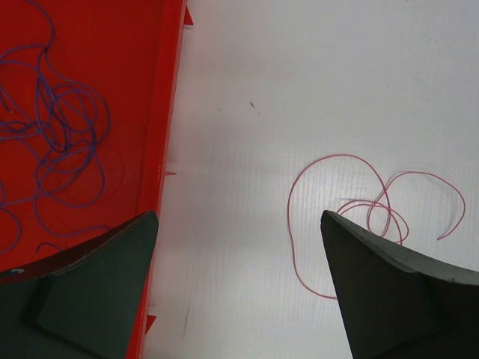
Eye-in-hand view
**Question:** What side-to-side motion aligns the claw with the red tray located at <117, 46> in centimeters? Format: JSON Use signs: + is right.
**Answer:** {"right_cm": -12.3}

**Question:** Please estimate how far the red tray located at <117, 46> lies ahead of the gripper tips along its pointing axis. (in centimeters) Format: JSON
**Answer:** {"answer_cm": 20.9}

